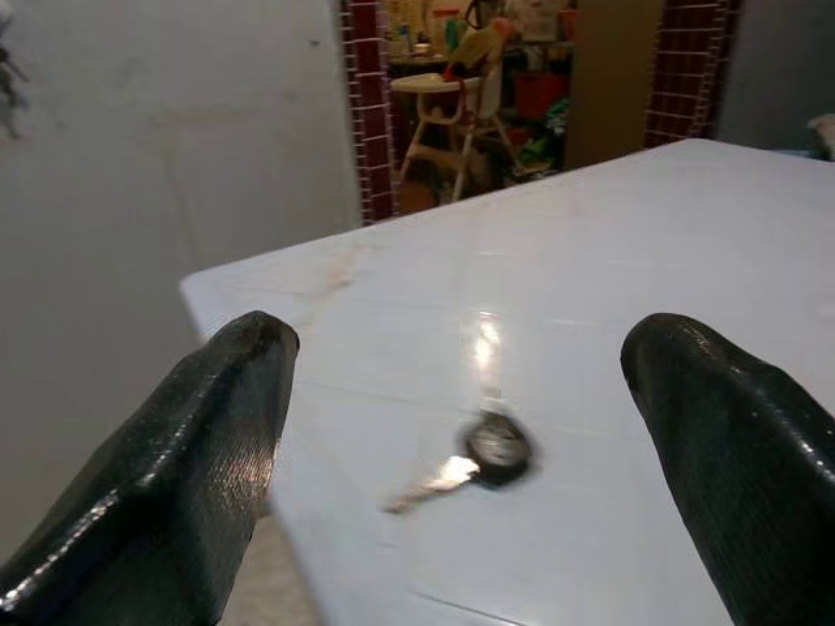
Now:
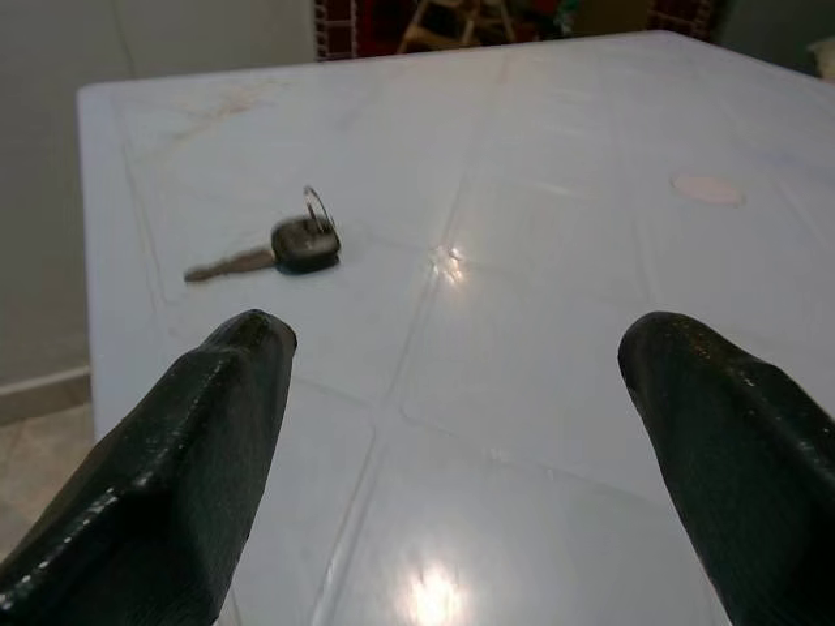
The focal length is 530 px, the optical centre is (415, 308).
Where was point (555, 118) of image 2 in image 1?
[651, 250]
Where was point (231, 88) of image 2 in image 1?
[324, 258]
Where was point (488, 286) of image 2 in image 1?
hidden
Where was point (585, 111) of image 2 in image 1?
[674, 238]
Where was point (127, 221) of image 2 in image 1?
[295, 440]
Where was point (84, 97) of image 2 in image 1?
[188, 287]
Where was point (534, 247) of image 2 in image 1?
hidden
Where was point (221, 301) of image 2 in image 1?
[444, 539]
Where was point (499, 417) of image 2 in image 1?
out of view
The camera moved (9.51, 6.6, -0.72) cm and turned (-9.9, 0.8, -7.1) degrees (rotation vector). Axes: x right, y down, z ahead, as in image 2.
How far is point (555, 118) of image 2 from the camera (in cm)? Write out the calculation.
Same point in image 1: (651, 250)
Lens distortion: small
Without the rotation = (651, 250) rotated by (9.9, -0.8, 7.1) degrees = (660, 186)
Shift in x = 660 - 555 = 105 px
Pixels from centre = 660 - 415 = 245 px
Depth = (focal length · move right - pixels from centre · move ahead) / shift = (530 · 9.51 - 245 · (-0.72)) / 105 = (5040.3 - (-176.4)) / 105 = 5216.7 / 105 = 49.7 cm
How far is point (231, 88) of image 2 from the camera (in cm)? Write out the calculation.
Same point in image 1: (324, 258)
Lens distortion: small
Without the rotation = (324, 258) rotated by (9.9, -0.8, 7.1) degrees = (326, 151)
Shift in x = 326 - 231 = 95 px
Pixels from centre = 326 - 415 = -89 px
Depth = (focal length · move right - pixels from centre · move ahead) / shift = (530 · 9.51 - (-89) · (-0.72)) / 95 = (5040.3 - 64.08) / 95 = 4976.22 / 95 = 52.4 cm
